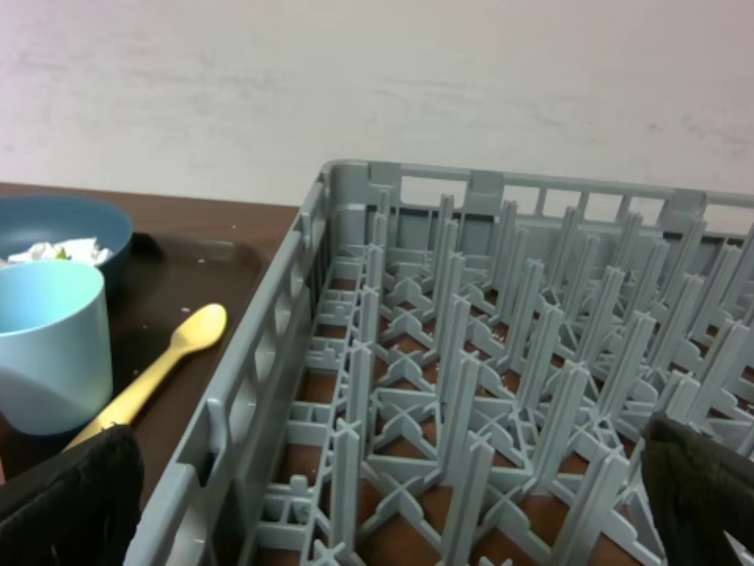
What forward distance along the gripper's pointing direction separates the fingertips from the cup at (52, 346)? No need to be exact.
around 15 centimeters
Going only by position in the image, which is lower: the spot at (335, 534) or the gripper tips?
the spot at (335, 534)
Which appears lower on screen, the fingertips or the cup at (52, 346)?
the fingertips
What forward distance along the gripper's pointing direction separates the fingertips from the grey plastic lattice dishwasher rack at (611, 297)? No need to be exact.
around 24 centimeters
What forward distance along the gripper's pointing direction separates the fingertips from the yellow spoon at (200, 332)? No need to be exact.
around 25 centimeters
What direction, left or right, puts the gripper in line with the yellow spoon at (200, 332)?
left
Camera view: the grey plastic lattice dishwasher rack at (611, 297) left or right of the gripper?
right
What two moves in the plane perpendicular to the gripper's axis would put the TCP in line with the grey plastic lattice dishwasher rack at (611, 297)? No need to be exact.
right by 15 centimeters / down by 8 centimeters
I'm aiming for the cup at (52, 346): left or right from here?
left
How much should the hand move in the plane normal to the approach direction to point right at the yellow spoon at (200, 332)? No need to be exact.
left by 14 centimeters / down by 12 centimeters
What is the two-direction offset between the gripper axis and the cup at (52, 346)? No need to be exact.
left by 17 centimeters / down by 7 centimeters
